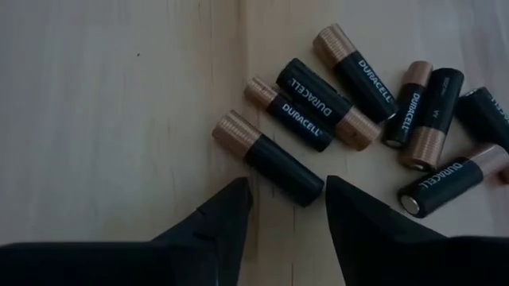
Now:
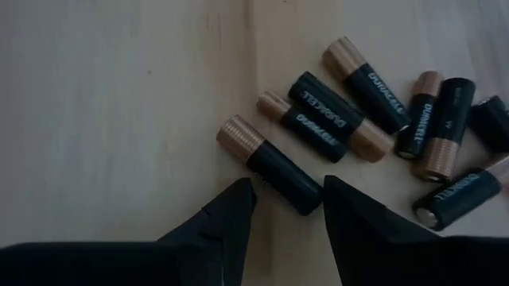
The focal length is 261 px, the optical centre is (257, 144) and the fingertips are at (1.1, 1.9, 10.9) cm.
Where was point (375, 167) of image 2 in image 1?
[361, 155]
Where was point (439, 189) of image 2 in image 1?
[424, 177]
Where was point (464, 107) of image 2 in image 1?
[451, 97]
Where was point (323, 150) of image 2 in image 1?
[309, 139]
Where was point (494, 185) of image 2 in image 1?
[477, 174]
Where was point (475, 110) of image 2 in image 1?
[462, 101]
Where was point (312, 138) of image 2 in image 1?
[299, 127]
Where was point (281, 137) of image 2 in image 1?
[268, 125]
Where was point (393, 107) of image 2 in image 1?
[381, 95]
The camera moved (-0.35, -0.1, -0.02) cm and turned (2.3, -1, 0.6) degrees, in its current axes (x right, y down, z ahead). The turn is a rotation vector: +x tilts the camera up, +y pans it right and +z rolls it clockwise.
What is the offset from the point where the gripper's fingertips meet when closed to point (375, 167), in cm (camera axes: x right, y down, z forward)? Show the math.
Same point in image 1: (361, 155)
Lens distortion: small
Corrected for the turn = (361, 155) rotated by (-2.3, 1, -0.6) degrees = (367, 165)
Disparity in x = 367 - 375 = -8 px, too small to triangulate
Depth by eye ≈ 11.7 cm
Right of the camera = (x - centre x) * depth / focal length = (375 - 257) * 11.7 / 261 = 5.3 cm
Down from the camera = (y - centre y) * depth / focal length = (167 - 144) * 11.7 / 261 = 1.0 cm
Offset = (right, down, depth) - fingertips = (5.3, 1.0, 11.7) - (1.1, 1.9, 10.9) = (4.2, -0.9, 0.8) cm
Would closing now pinch that exact spot? maybe
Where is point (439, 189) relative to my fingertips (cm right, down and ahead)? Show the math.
Same point in image 1: (424, 177)
Lens distortion: small
Corrected for the turn = (424, 177) rotated by (-2.3, 1, -0.6) degrees = (432, 186)
Disparity in x = 432 - 439 = -7 px, too small to triangulate
Depth by eye ≈ 10.9 cm
Right of the camera = (x - centre x) * depth / focal length = (439 - 257) * 10.9 / 261 = 7.6 cm
Down from the camera = (y - centre y) * depth / focal length = (189 - 144) * 10.9 / 261 = 1.9 cm
Offset = (right, down, depth) - fingertips = (7.6, 1.9, 10.9) - (1.1, 1.9, 10.9) = (6.5, 0.0, 0.0) cm
Would closing now pinch that exact spot? no
